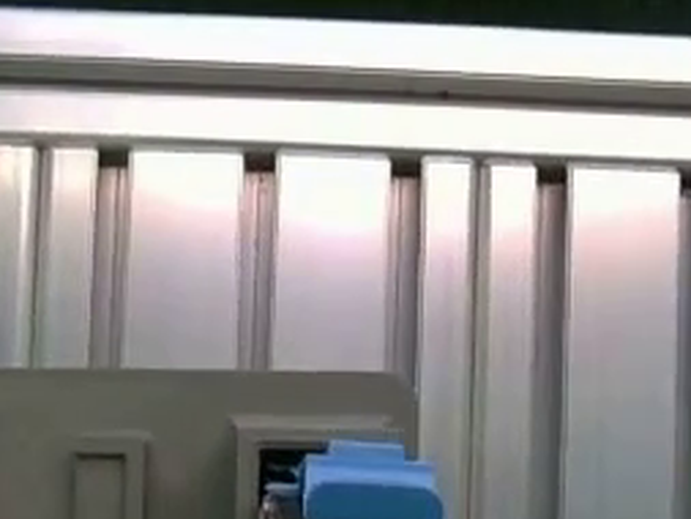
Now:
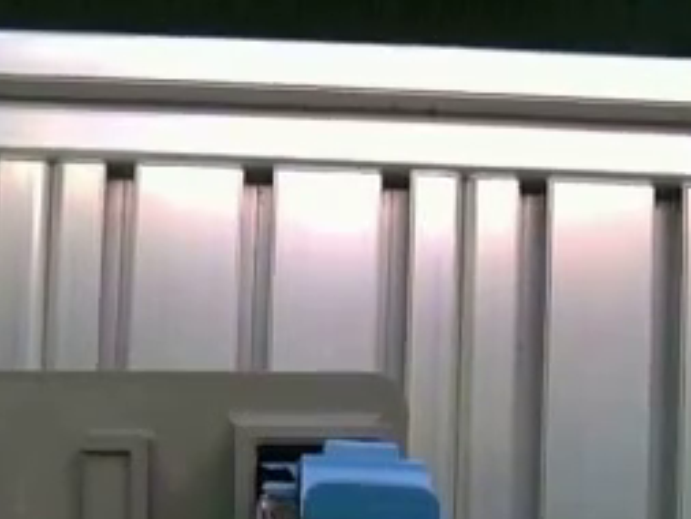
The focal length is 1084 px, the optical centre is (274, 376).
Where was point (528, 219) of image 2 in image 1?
[546, 209]
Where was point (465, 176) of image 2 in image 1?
[479, 162]
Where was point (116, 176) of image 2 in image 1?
[109, 162]
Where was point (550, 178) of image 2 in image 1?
[570, 165]
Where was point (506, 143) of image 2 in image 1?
[523, 127]
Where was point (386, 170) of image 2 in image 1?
[396, 156]
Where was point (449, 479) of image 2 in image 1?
[462, 486]
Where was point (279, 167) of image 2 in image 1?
[282, 153]
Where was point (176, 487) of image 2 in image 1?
[172, 492]
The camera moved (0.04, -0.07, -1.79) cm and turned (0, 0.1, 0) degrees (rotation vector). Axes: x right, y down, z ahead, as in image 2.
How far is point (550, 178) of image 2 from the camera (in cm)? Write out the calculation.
Same point in image 1: (570, 165)
Lens distortion: small
Without the rotation = (570, 165) rotated by (0, -0.1, 0) degrees = (568, 165)
Shift in x = 568 - 550 = 18 px
Pixels from centre = 568 - 274 = 294 px
Depth = (focal length * move right - pixels from centre * move ahead) / shift = (1084 * 0.04 - 294 * (-1.79)) / 18 = (43.36 - (-526.26)) / 18 = 569.62 / 18 = 31.6 cm
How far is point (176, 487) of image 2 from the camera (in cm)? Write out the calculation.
Same point in image 1: (172, 492)
Lens distortion: small
Without the rotation = (172, 492) rotated by (0, -0.1, 0) degrees = (170, 492)
Shift in x = 170 - 176 = -6 px, too small to triangulate
Depth ≈ 29.5 cm
